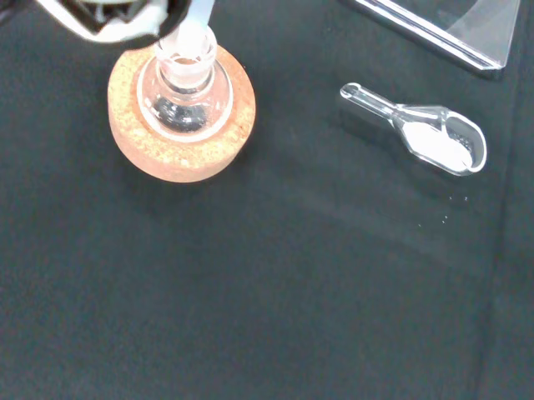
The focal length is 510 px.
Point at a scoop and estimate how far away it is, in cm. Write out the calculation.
Location: (436, 133)
Edge pixels: (342, 87), (486, 159)
Apparent size = √((486 - 342)² + (159 - 87)²) = 161 px
Physical size ≈ 10.8 cm
Depth = focal length × physical size / apparent size = 510 × 10.8 / 161 = 34.2 cm
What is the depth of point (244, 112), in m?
0.284
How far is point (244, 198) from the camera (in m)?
0.303
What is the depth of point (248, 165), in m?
0.308
